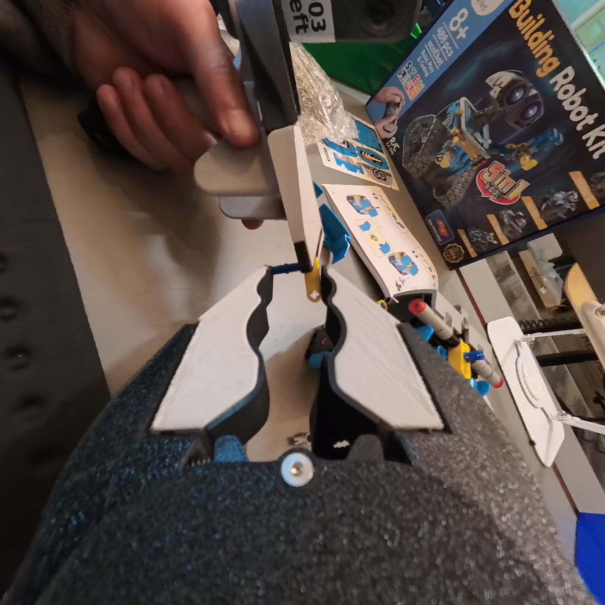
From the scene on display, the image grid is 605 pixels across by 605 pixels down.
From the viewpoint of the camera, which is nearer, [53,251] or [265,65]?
[265,65]

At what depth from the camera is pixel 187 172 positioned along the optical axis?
0.582 ft

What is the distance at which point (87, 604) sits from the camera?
0.04m

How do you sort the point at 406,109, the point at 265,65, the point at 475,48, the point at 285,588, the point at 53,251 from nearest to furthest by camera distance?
the point at 285,588
the point at 265,65
the point at 53,251
the point at 475,48
the point at 406,109

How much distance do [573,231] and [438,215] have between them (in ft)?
0.55

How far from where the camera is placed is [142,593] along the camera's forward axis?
0.04m

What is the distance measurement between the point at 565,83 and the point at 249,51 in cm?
38.0

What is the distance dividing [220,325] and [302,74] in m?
0.31

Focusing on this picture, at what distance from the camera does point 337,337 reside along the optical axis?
0.10 meters

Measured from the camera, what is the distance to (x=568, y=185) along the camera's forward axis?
316 millimetres

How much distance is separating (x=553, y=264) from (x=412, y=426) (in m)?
4.43

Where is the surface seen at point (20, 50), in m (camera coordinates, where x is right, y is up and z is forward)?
(-0.154, 0.138, 0.143)

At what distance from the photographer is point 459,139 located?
1.244ft

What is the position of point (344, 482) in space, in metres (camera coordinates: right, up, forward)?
(0.008, -0.033, 0.050)

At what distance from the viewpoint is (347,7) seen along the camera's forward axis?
15.2 cm

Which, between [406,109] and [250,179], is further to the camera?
[406,109]

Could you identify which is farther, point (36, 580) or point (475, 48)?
point (475, 48)

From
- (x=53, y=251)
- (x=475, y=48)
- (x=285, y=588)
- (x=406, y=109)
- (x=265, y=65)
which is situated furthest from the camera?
(x=406, y=109)

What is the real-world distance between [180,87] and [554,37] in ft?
1.33

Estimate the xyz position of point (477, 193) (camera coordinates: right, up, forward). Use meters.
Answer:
(0.250, 0.157, 0.385)

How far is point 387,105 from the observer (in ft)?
1.43

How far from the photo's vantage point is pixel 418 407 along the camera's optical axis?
0.07 m

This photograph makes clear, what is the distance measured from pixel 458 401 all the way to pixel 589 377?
3785 mm
